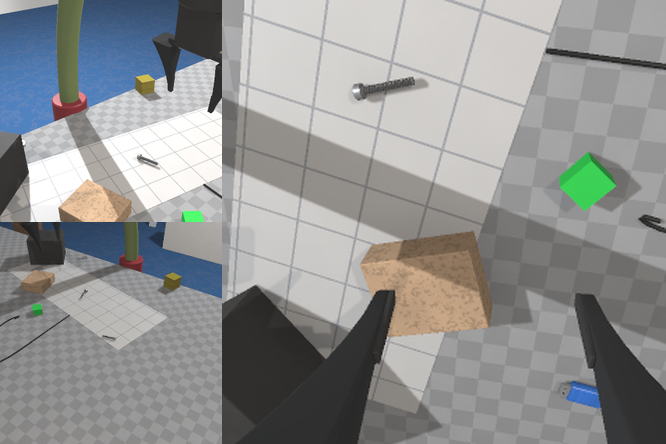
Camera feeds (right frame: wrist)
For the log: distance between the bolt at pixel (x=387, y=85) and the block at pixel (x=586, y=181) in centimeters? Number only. 15.3
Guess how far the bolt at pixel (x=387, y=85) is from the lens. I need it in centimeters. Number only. 31.2
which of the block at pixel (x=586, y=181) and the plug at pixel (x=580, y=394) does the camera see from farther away plug
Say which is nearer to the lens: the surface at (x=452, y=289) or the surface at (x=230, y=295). surface at (x=452, y=289)
